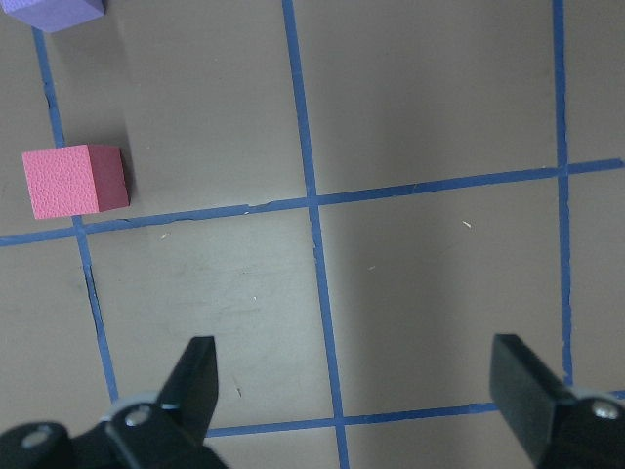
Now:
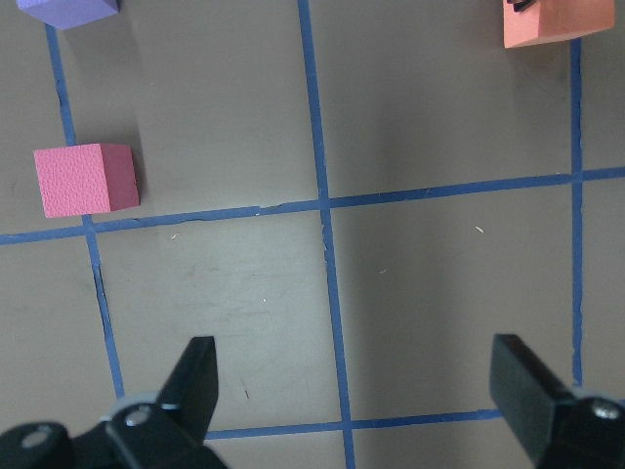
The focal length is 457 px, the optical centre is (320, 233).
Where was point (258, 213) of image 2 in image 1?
[247, 212]
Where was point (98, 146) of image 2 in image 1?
[85, 147]
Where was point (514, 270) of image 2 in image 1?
[502, 264]
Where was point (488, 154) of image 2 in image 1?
[474, 149]
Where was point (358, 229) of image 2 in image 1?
[347, 225]
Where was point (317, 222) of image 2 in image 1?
[306, 219]
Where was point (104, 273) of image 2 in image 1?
[95, 273]
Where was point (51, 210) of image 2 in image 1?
[40, 212]
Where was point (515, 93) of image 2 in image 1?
[499, 87]
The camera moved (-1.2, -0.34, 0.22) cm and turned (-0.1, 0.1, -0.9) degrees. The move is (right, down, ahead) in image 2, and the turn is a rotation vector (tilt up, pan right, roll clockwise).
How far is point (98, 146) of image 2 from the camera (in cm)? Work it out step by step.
Same point in image 1: (85, 147)
Lens distortion: small
With the camera's turn undone = (85, 147) rotated by (0.1, -0.1, 0.9) degrees = (85, 142)
Parallax in x = 85 - 98 = -13 px
Pixels from centre = 85 - 320 = -235 px
Depth = (focal length * move right - pixels from centre * move ahead) / parallax = (457 * (-1.2) - (-235) * 0.22) / (-13) = (-548.4 - (-51.7)) / (-13) = -496.7 / (-13) = 38.2 cm
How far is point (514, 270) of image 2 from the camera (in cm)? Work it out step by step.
Same point in image 1: (502, 264)
Lens distortion: small
With the camera's turn undone = (502, 264) rotated by (0.1, -0.1, 0.9) degrees = (501, 266)
Parallax in x = 501 - 514 = -13 px
Pixels from centre = 501 - 320 = 181 px
Depth = (focal length * move right - pixels from centre * move ahead) / parallax = (457 * (-1.2) - 181 * 0.22) / (-13) = (-548.4 - 39.82) / (-13) = -588.22 / (-13) = 45.2 cm
